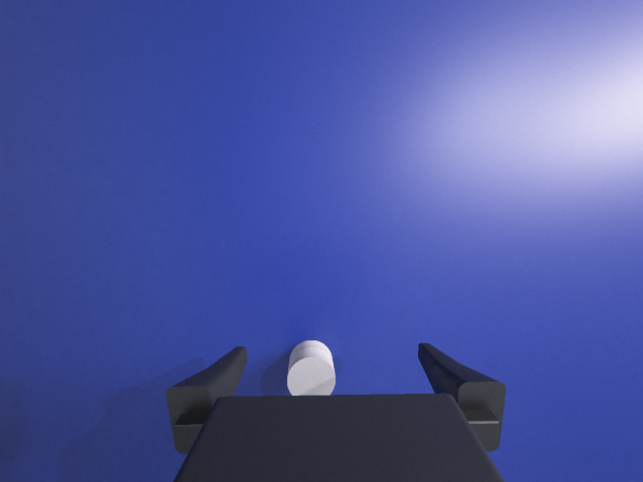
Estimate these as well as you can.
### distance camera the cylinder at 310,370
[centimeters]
16.9 centimetres

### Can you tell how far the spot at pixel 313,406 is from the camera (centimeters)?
8.9 centimetres

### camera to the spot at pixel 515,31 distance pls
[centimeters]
18.4 centimetres

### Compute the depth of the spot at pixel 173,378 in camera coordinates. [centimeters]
18.9 centimetres

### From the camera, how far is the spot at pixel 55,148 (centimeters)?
17.3 centimetres

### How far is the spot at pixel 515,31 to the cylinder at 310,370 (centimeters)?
27.4 centimetres

